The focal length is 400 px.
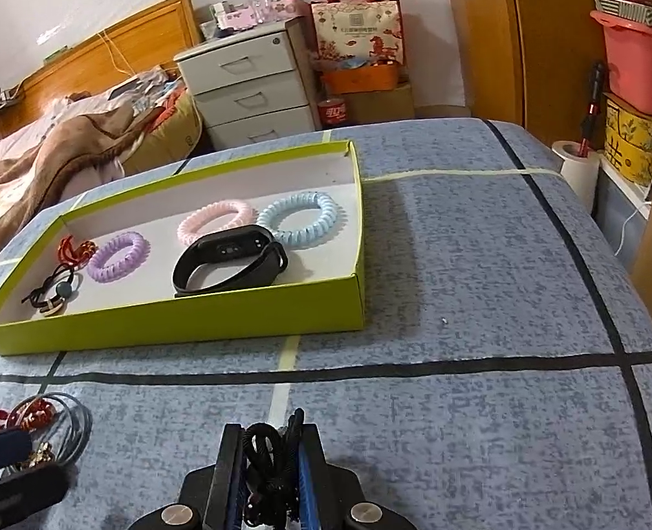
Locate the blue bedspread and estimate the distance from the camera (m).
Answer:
(463, 420), 0.136 m

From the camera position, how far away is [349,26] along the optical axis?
1347mm

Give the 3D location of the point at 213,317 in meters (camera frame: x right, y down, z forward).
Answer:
(-0.052, 0.024, 0.179)

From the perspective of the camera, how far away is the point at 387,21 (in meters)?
1.313

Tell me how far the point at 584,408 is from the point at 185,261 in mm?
222

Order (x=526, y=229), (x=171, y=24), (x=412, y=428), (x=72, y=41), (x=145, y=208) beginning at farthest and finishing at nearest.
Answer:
(x=72, y=41) → (x=171, y=24) → (x=145, y=208) → (x=526, y=229) → (x=412, y=428)

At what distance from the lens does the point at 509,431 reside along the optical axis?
5.04 inches

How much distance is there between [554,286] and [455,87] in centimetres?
169.1

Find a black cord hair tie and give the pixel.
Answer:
(269,478)

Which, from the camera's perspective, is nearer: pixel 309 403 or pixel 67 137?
pixel 309 403

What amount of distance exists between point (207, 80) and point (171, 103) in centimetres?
16.5

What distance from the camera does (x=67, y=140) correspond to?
0.833 m

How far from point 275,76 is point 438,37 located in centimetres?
77.2

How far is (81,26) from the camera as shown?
1476mm

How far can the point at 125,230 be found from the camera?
321 millimetres

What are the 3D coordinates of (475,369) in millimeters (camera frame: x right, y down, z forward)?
(63, 40, 152)

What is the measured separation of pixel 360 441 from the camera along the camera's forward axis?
0.138m

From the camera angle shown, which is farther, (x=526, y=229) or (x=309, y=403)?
(x=526, y=229)

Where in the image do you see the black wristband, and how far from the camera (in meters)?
(227, 259), 0.238 meters

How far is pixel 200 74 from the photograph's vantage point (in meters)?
1.209
